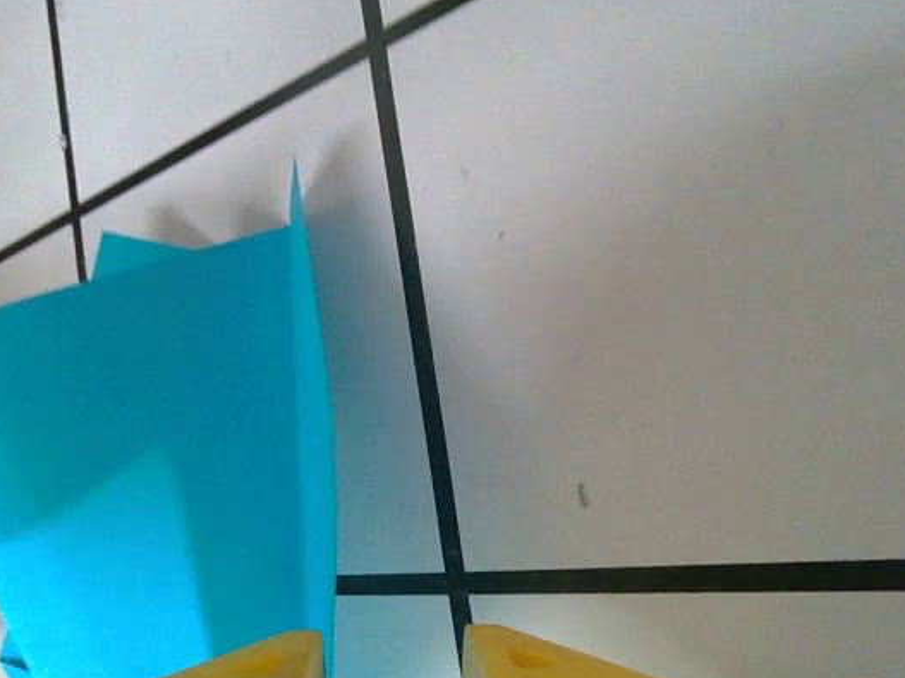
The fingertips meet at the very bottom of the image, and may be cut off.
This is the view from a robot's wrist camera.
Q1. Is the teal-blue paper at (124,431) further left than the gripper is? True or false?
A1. True.

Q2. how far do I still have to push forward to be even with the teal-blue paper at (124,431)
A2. Around 0.046 m to go.

